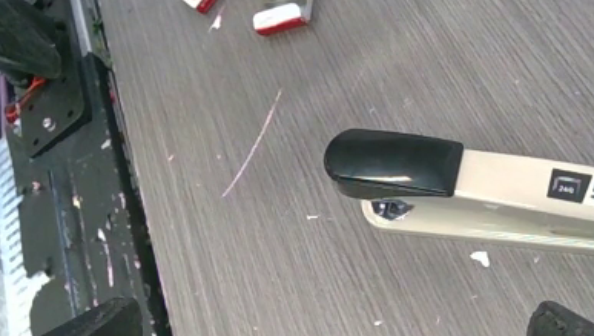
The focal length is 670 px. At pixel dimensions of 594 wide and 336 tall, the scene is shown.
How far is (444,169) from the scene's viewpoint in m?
0.285

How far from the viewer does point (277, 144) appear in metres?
0.424

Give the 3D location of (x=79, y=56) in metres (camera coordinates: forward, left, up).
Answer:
(0.575, 0.179, 0.091)

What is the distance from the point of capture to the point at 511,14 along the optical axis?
36.7 centimetres

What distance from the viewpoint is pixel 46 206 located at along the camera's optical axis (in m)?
0.525

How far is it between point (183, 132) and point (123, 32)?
0.451 ft

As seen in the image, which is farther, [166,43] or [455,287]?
[166,43]

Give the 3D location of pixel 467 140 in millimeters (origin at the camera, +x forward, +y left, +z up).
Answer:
(351, -91, 14)

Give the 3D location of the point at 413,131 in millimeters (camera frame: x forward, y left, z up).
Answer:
(371, -66, 20)

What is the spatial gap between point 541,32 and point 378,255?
14.6cm

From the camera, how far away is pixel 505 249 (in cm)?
31.6

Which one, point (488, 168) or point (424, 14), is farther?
point (424, 14)

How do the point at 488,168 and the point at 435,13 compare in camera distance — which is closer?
the point at 488,168

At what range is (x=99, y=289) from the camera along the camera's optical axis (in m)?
0.461

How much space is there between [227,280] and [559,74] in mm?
221

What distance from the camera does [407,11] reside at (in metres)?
0.409

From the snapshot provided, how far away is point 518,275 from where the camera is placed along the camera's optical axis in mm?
306

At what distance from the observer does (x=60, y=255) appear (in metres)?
0.492

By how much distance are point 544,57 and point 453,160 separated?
0.101 m

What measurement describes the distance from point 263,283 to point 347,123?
0.107 meters

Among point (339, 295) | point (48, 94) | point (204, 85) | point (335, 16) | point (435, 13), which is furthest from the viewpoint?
point (48, 94)

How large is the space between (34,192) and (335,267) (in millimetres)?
290

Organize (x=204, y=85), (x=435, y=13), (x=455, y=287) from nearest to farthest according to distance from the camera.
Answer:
(x=455, y=287), (x=435, y=13), (x=204, y=85)
